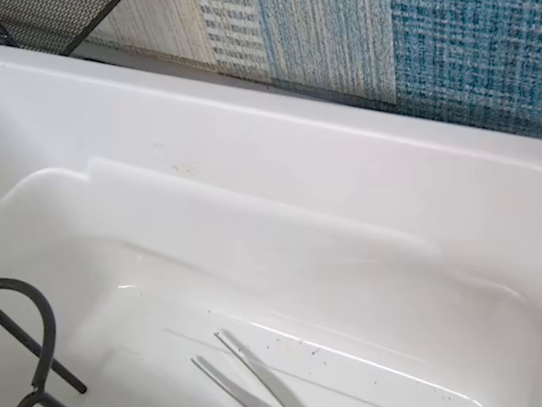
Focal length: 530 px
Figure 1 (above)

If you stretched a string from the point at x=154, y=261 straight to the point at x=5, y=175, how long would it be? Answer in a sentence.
The Euclidean distance from the point at x=154, y=261 to the point at x=5, y=175 measures 9.5 centimeters.
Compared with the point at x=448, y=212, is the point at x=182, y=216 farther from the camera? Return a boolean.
true
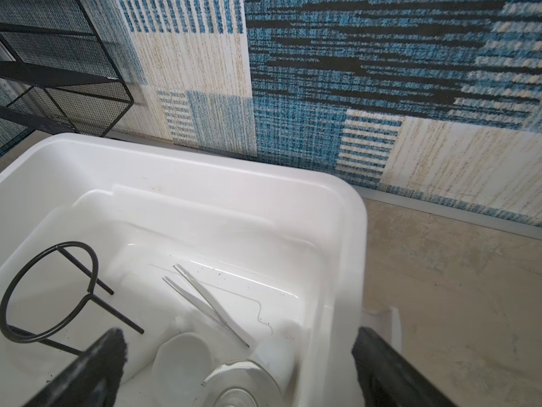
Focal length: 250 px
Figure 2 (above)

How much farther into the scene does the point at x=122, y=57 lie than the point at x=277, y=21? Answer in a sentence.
The camera's distance to the point at x=122, y=57 is greater than its distance to the point at x=277, y=21 by 11.2 centimeters.
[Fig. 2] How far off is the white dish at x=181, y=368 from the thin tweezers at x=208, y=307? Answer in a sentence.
The distance from the thin tweezers at x=208, y=307 to the white dish at x=181, y=368 is 6.9 centimeters.
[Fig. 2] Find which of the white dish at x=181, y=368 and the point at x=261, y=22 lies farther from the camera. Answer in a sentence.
Of the white dish at x=181, y=368 and the point at x=261, y=22, the one sitting further away is the point at x=261, y=22.
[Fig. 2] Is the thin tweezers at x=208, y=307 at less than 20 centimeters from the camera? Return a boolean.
false
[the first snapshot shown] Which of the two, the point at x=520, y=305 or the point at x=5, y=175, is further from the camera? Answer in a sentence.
Between the point at x=520, y=305 and the point at x=5, y=175, the greater distance from the camera belongs to the point at x=5, y=175.
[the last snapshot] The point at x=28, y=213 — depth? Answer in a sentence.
From where the picture was taken, the point at x=28, y=213 is about 22.9 centimeters away.
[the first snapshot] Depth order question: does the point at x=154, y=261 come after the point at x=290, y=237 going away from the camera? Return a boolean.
true
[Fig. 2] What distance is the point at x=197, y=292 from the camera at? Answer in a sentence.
The scene depth at the point at x=197, y=292 is 31.3 centimeters.
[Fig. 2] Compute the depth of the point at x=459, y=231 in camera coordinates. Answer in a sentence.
The camera is separated from the point at x=459, y=231 by 35.6 centimeters.
